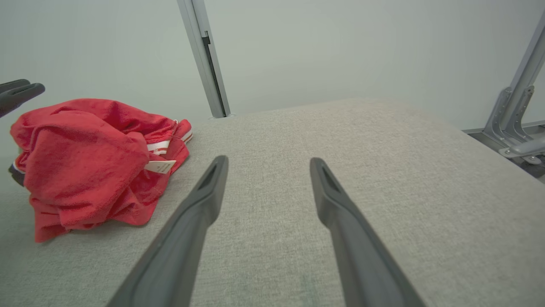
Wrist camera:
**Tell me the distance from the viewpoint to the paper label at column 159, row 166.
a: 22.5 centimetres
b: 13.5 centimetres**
a

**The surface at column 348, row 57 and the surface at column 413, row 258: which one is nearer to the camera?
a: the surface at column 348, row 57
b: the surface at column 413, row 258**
b

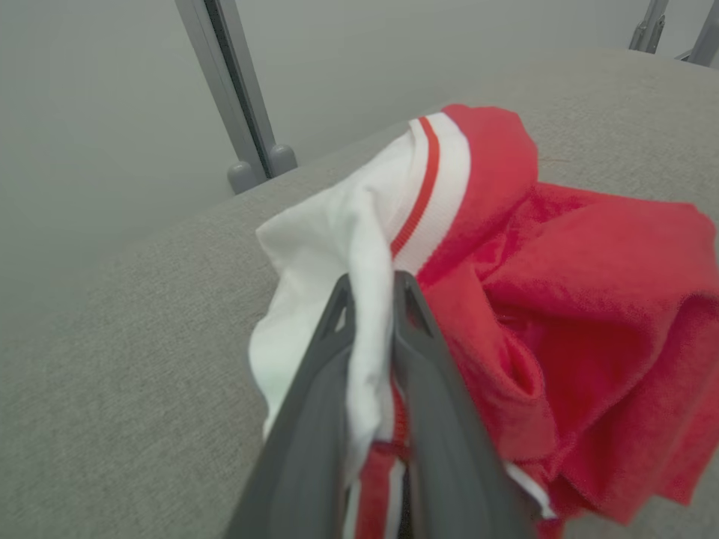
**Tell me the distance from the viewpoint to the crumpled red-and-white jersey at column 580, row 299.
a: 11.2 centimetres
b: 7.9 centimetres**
b

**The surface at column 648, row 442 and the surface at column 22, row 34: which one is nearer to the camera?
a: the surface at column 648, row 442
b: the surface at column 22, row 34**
a

